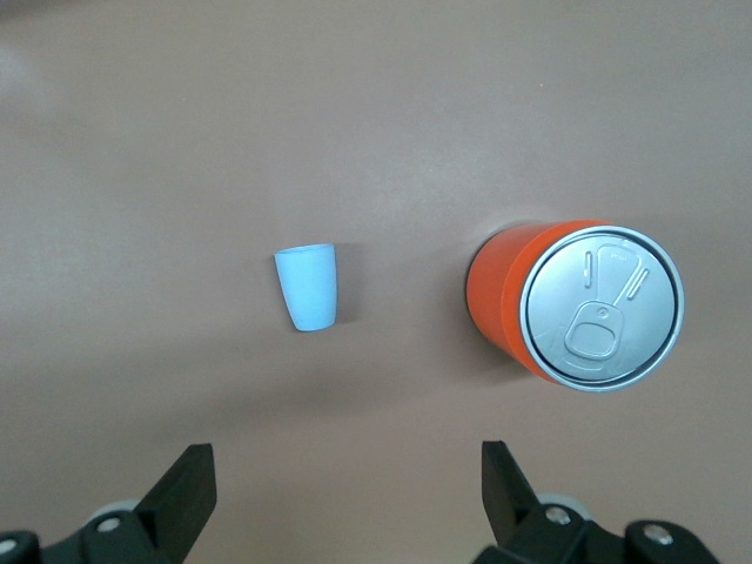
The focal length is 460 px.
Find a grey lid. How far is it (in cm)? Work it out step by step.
Pixel: (602, 308)
Edge pixels: (541, 367), (661, 248)
Apparent size = √((661 − 541)² + (367 − 248)²) = 169 px
True size ≈ 16.3 cm
Distance from the camera = focal length × true size / apparent size = 460 × 16.3 / 169 = 44.4 cm
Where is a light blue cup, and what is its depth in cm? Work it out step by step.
Pixel: (307, 269)
Edge pixels: (304, 245), (311, 331)
Apparent size = √((311 − 304)² + (331 − 245)²) = 86 px
True size ≈ 11.2 cm
Distance from the camera = focal length × true size / apparent size = 460 × 11.2 / 86 = 59.9 cm
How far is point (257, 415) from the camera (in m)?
0.658
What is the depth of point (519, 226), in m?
0.614
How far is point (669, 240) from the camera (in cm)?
64.6
